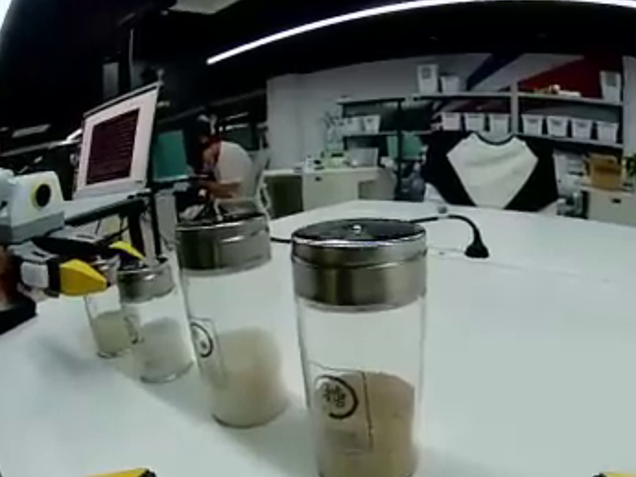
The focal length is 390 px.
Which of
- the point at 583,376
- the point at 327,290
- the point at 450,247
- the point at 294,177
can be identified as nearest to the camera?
the point at 327,290

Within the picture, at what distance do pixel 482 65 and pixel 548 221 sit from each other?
15.443 ft

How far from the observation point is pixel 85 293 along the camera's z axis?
27.8 cm

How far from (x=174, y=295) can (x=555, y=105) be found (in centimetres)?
508.9

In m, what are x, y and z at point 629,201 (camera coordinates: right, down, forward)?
(2.026, -0.344, 1.973)

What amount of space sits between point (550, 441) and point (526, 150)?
125.8cm

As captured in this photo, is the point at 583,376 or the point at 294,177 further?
the point at 294,177

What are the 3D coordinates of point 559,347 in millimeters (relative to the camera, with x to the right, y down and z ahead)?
(199, 85, 267)

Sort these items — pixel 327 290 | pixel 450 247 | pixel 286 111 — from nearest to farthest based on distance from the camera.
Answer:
pixel 327 290 < pixel 450 247 < pixel 286 111

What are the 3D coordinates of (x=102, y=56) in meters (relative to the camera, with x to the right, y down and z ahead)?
(-2.504, -2.166, 3.612)

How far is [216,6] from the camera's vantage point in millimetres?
3122

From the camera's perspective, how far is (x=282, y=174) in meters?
3.835

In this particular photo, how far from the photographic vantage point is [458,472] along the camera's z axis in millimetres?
158

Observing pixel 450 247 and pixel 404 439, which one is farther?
pixel 450 247

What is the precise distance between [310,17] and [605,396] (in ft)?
15.515

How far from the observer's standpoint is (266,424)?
0.705ft

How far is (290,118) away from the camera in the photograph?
637.9 centimetres

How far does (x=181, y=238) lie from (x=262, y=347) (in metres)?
0.075

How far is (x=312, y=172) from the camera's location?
375.7 cm

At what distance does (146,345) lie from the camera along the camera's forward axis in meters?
0.264

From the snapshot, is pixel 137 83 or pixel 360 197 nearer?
pixel 137 83

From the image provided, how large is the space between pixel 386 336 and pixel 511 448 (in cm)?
11.3

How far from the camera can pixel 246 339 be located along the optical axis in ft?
0.670
